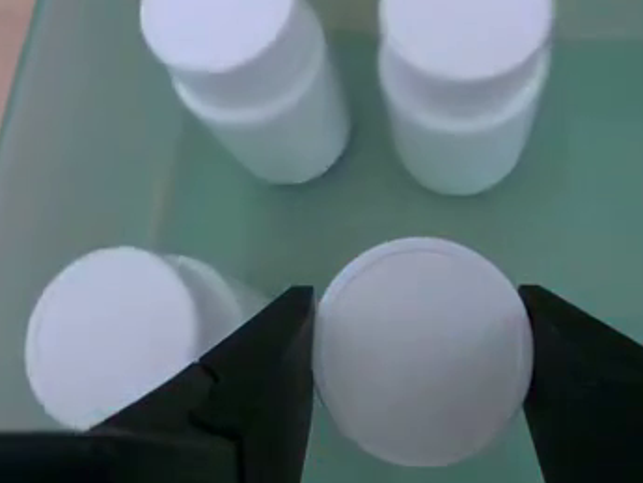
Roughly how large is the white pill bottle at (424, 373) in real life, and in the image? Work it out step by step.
Physical span ~ 3.5 cm
Edge pixels: (424, 239), (424, 467)
Apparent span = 467 - 239 = 228 px
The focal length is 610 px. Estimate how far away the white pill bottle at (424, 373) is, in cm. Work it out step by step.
Distance from the camera = focal length * physical span / apparent span = 610 * 3.5 / 228 = 9.4 cm
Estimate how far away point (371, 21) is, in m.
0.20
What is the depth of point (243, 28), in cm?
13.0
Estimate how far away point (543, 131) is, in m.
0.18
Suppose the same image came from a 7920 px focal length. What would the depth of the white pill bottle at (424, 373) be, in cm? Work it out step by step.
Distance from the camera = focal length * physical span / apparent span = 7920 * 3.5 / 228 = 121.6 cm
